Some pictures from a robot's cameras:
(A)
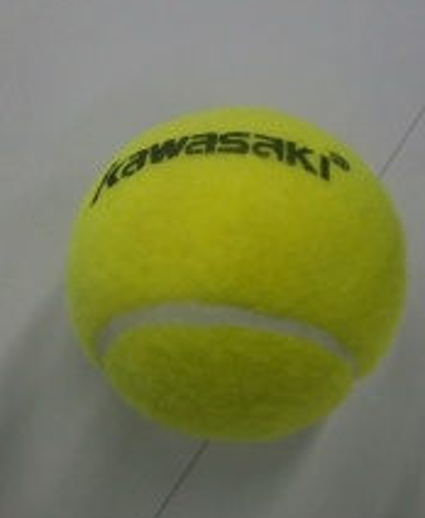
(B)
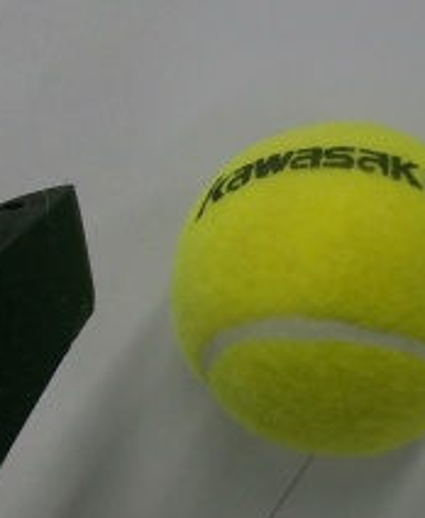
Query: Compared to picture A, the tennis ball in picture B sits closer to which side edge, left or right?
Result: right
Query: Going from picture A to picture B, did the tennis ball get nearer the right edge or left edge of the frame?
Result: right edge
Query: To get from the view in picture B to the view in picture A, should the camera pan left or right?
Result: right
